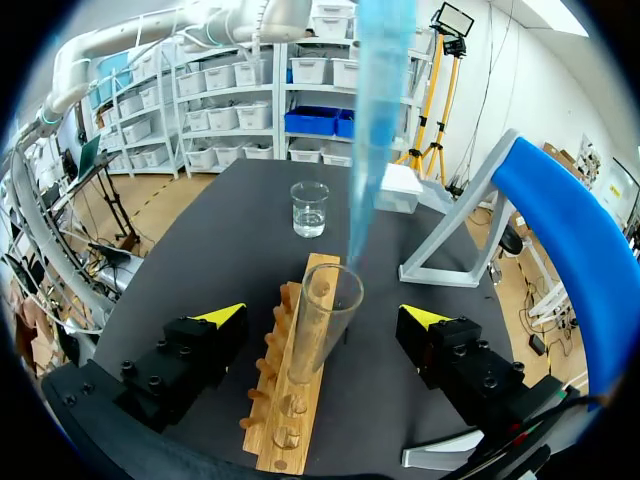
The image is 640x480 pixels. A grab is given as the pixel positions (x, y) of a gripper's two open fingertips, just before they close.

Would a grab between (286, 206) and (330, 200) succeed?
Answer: Yes

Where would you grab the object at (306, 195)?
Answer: [[285, 204], [332, 205]]

